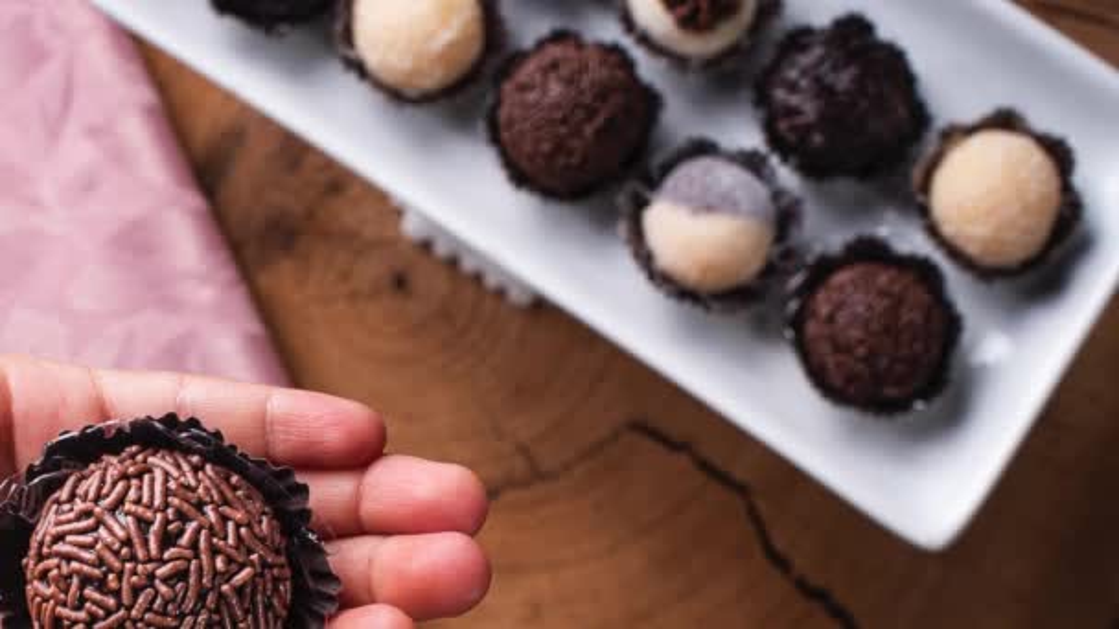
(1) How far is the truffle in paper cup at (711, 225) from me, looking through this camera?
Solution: About 0.443 m.
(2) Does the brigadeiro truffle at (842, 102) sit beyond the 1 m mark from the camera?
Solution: No.
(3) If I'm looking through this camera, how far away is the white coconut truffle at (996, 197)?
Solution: About 0.440 m.
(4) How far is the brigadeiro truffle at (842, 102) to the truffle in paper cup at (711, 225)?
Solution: About 0.037 m.
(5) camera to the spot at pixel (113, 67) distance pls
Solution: About 0.473 m.
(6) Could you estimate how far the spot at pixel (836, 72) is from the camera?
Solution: About 0.443 m.
